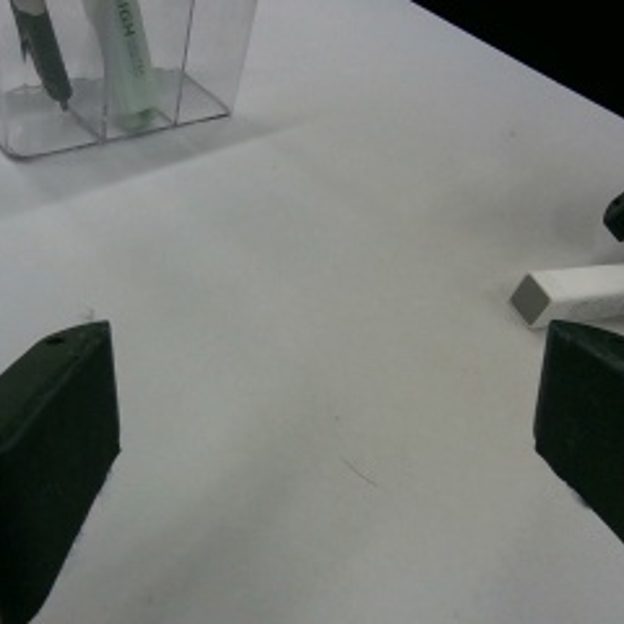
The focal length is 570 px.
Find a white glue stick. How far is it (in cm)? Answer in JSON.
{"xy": [120, 29], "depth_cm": 23.1}
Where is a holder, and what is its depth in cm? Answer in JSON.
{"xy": [81, 71], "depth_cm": 23.1}
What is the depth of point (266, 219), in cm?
25.7
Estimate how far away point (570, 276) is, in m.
0.25
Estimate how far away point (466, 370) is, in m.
0.22
